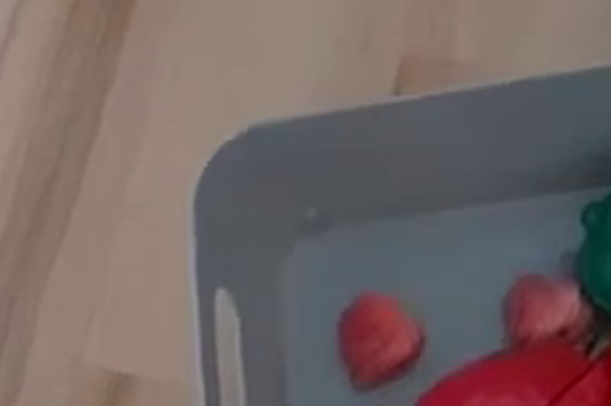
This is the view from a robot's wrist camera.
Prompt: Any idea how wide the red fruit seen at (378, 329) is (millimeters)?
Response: Approximately 27 millimeters.

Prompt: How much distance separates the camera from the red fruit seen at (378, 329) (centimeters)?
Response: 29.0 centimeters.

